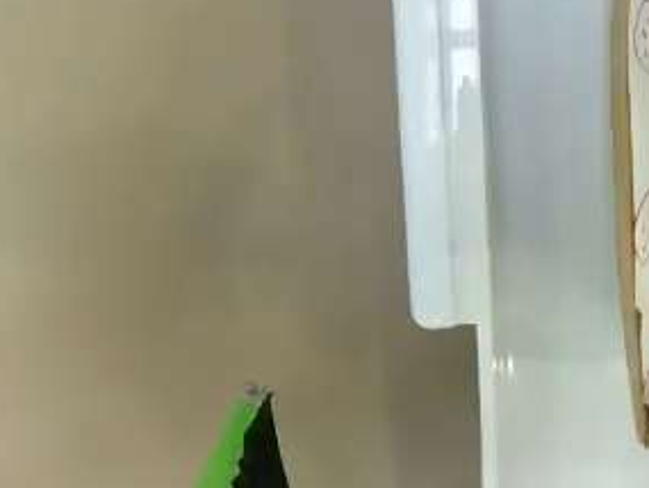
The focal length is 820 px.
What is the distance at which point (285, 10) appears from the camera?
0.688ft

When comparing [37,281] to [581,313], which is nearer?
[581,313]

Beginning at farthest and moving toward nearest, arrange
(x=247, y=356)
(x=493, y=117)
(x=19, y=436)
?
(x=19, y=436), (x=247, y=356), (x=493, y=117)

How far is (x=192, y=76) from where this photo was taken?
0.222 m

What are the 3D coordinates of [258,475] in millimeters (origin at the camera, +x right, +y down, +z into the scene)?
(-11, 38, 132)

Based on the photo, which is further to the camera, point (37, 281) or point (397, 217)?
point (37, 281)

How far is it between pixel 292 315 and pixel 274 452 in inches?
3.80

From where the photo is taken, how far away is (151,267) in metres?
0.243

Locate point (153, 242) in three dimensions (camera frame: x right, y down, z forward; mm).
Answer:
(-50, 0, 240)

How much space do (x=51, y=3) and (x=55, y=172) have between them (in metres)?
0.050

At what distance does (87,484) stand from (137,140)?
126mm

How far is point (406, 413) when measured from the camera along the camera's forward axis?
0.237 meters

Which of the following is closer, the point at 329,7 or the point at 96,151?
the point at 329,7

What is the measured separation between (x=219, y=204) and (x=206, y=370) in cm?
5.3

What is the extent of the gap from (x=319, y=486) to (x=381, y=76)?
0.128 meters

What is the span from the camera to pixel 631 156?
0.187 m

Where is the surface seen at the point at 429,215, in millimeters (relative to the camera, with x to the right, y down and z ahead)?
(24, -6, 189)

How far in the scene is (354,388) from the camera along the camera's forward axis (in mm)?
238

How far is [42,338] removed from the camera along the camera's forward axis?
0.262 meters

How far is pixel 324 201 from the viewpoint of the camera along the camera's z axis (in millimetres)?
223

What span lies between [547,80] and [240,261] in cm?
9.9

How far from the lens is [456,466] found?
23.9 cm

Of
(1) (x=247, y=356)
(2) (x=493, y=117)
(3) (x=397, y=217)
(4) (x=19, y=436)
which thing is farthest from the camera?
(4) (x=19, y=436)
